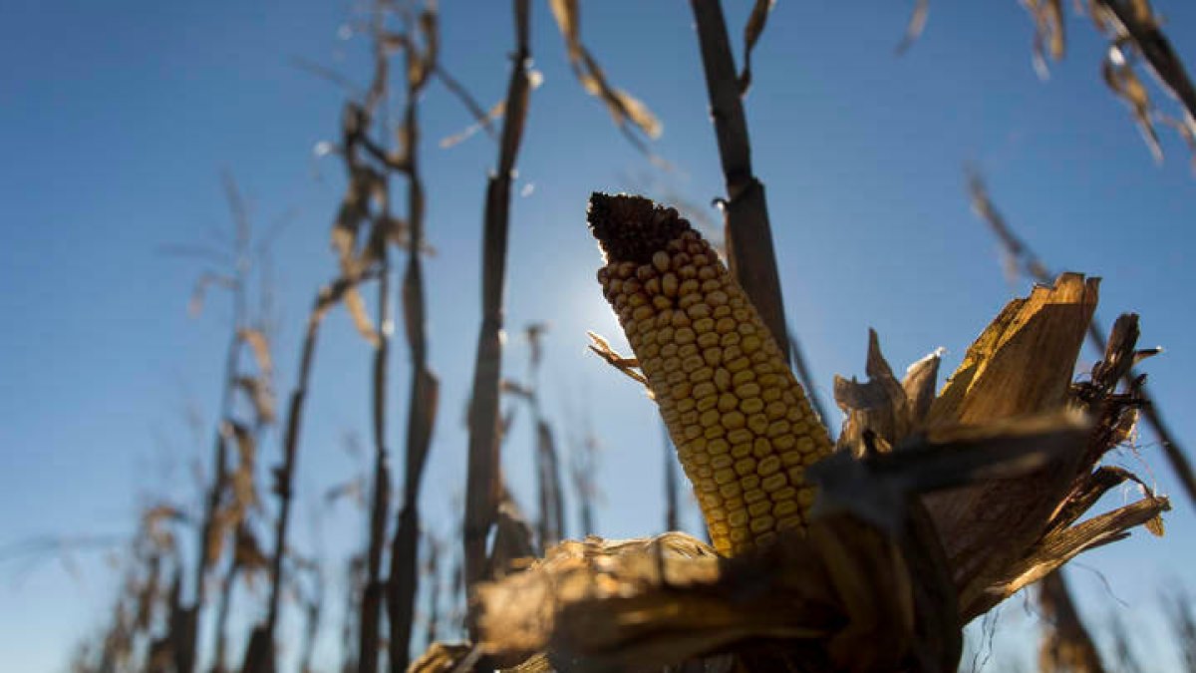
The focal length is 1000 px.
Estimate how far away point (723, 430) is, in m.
0.362
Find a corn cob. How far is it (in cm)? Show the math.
Pixel: (710, 373)
Opposite edges: (623, 196), (784, 527)
Apparent size = sqrt((784 - 623)^2 + (527 - 196)^2) = 368 px
True size ≈ 13.5 cm
Distance = focal length * true size / apparent size = 1000 * 13.5 / 368 = 36.7 cm
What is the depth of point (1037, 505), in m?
0.334
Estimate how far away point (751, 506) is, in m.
0.354
